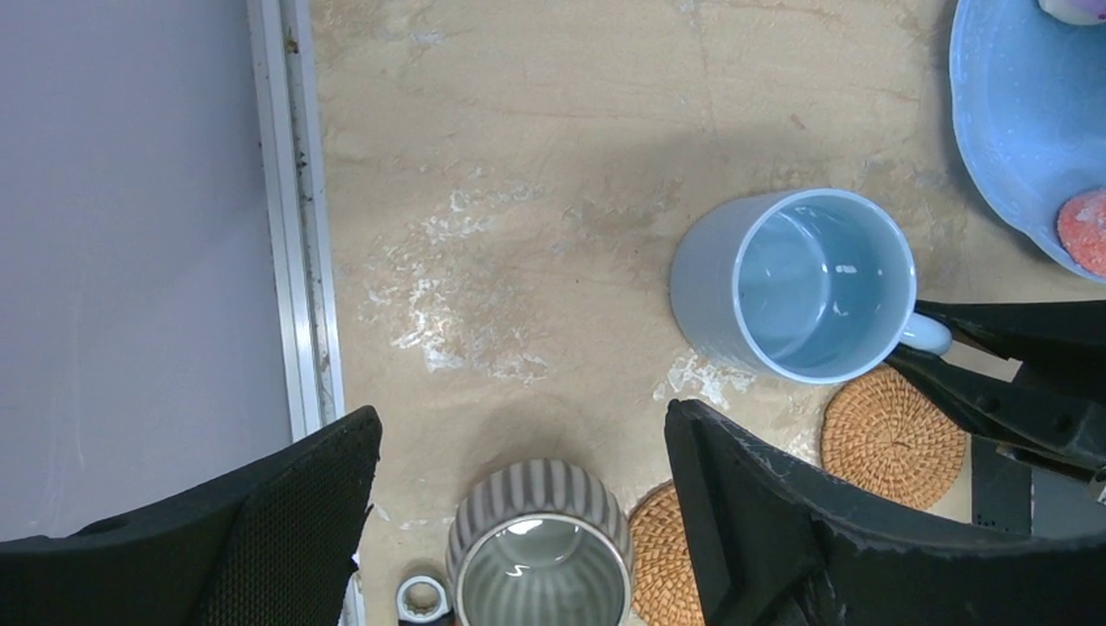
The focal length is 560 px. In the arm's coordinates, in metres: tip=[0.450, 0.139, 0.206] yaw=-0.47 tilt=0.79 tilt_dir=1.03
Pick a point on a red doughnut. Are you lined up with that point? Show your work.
Red doughnut: at (1080, 224)
Going straight down, the gripper lands at: (525, 347)
Offset right in the image ≈ 0.330 m
Offset up in the image ≈ 0.074 m
Image right, in the arm's axes = (cos(yaw), sin(yaw)) = (cos(-0.47), sin(-0.47)) = (0.892, -0.453)
Image up, in the arm's axes = (-sin(yaw), cos(yaw)) = (0.453, 0.892)
Move = offset right × image right + offset up × image up = 0.330 × (0.892, -0.453) + 0.074 × (0.453, 0.892) = (0.328, -0.083) m
Goal = tip + move = (0.450, 0.139) + (0.328, -0.083) = (0.778, 0.056) m
Length of the move = √(0.328² + (-0.083)²) = 0.338 m
Lined up (within 0.02 m)? 0.338 ≥ 0.02, so no
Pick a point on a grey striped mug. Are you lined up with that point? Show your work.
Grey striped mug: at (539, 560)
Going straight down, the gripper lands at: (525, 347)
Offset right in the image ≈ 0.008 m
Offset up in the image ≈ -0.131 m
Image right, in the arm's axes = (cos(yaw), sin(yaw)) = (cos(-0.47), sin(-0.47)) = (0.892, -0.453)
Image up, in the arm's axes = (-sin(yaw), cos(yaw)) = (0.453, 0.892)
Move = offset right × image right + offset up × image up = 0.008 × (0.892, -0.453) + (-0.131) × (0.453, 0.892) = (-0.052, -0.120) m
Goal = tip + move = (0.450, 0.139) + (-0.052, -0.120) = (0.398, 0.019) m
Length of the move = √((-0.052)² + (-0.120)²) = 0.131 m
Lined up (within 0.02 m)? 0.131 ≥ 0.02, so no
